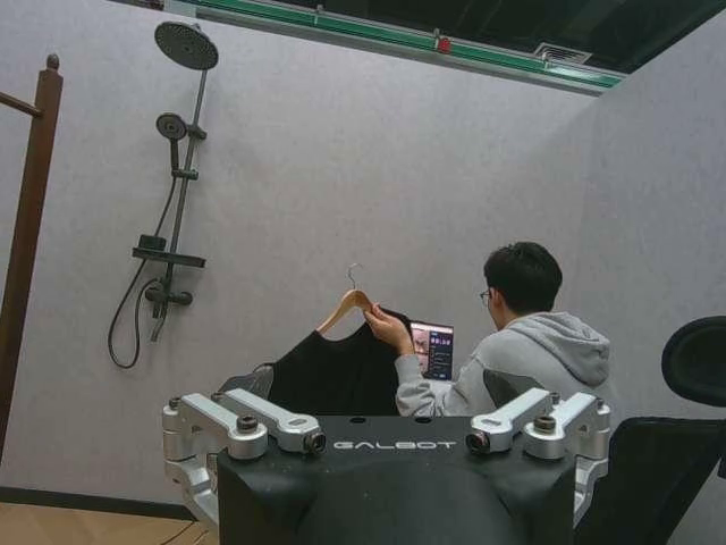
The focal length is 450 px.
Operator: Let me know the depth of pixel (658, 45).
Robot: Around 418.1 centimetres.
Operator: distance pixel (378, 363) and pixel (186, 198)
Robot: ~124.8 centimetres
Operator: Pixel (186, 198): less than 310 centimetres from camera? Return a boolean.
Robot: True
